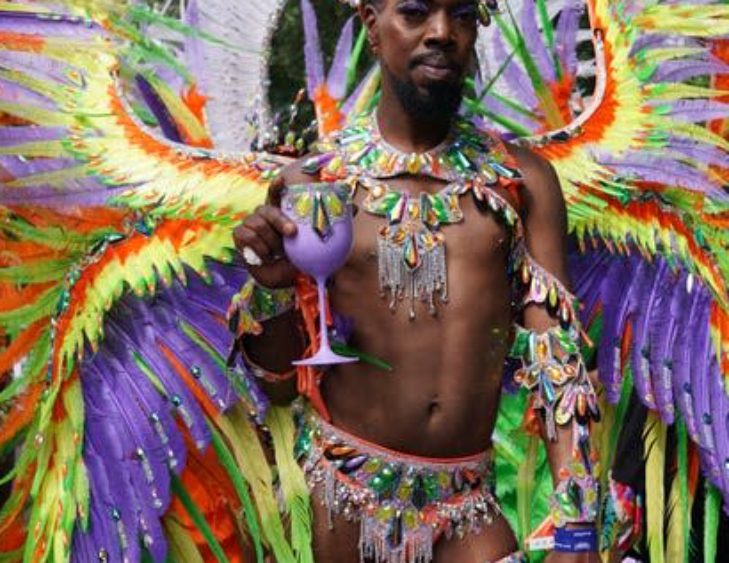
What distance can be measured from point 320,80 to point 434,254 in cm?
174

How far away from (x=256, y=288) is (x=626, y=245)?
1047 mm

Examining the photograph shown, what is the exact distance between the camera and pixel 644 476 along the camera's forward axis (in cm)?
404

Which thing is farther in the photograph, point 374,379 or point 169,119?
point 169,119

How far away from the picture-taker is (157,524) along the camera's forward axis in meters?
3.62

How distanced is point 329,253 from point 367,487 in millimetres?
547

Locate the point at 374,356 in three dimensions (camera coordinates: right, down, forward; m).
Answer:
(0.02, 0.16, 3.16)

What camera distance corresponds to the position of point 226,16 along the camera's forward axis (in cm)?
416

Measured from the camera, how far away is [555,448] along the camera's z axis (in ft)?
9.97

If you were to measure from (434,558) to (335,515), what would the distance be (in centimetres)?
23

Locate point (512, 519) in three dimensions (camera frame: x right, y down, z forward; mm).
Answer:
(501, 803, 5055)

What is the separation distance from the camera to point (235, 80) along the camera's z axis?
420 centimetres

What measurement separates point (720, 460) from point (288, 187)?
59.5 inches

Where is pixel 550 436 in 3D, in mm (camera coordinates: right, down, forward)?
(379, 315, 3048)

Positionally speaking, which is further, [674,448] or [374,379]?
[674,448]

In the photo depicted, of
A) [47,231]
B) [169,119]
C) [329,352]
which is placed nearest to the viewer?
[329,352]

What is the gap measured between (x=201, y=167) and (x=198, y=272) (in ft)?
0.83

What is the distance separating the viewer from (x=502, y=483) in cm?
503

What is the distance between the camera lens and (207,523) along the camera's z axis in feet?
12.3

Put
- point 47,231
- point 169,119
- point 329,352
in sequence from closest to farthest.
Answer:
point 329,352
point 47,231
point 169,119

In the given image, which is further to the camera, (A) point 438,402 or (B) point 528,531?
(B) point 528,531

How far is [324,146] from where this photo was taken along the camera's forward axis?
3352 millimetres

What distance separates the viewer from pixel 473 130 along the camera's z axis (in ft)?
10.9
